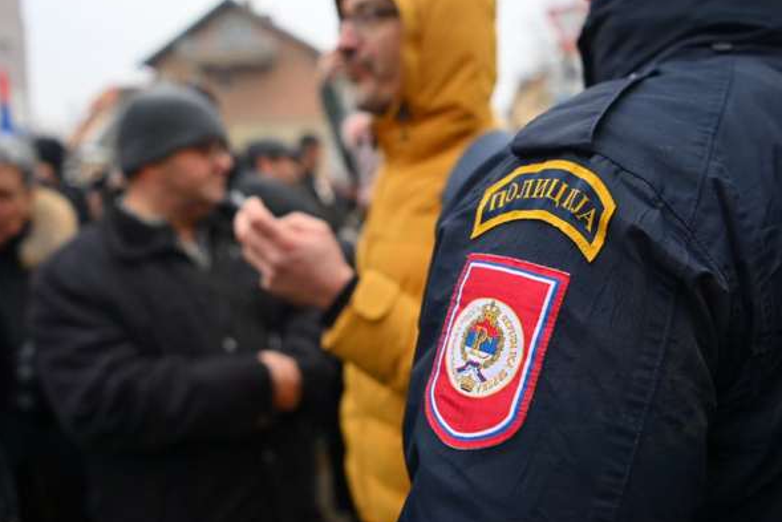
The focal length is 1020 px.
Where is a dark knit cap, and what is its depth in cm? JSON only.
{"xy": [165, 125], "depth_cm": 189.9}
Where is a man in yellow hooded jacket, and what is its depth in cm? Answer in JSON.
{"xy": [421, 148], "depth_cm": 152.1}
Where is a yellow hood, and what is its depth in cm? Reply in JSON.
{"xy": [434, 45], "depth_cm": 151.2}
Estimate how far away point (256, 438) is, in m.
1.832
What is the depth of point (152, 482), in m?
1.755
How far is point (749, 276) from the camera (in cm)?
87.3
